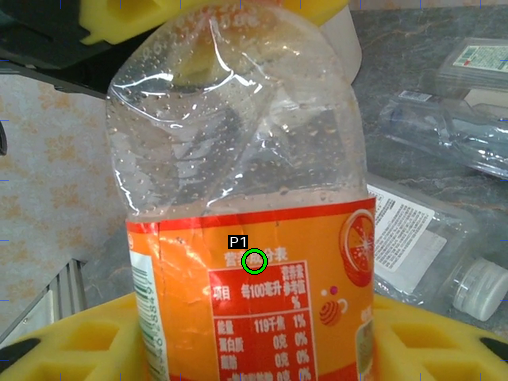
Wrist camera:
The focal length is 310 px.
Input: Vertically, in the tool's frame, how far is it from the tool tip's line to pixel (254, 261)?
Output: Up 3.7 cm
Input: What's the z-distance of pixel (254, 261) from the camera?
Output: Roughly 5.5 cm
